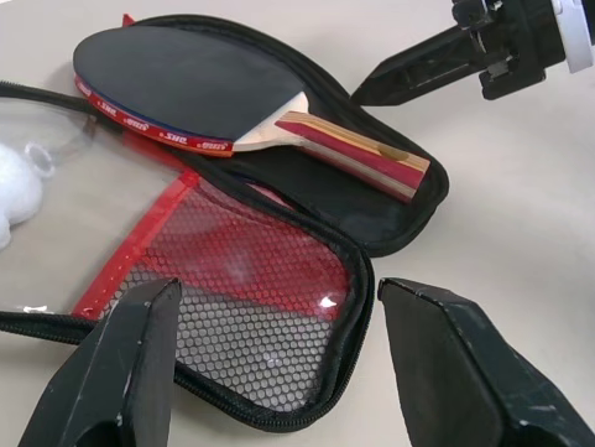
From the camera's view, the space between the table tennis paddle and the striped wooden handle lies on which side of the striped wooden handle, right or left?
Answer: left
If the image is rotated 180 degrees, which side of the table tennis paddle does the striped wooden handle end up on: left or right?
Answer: left
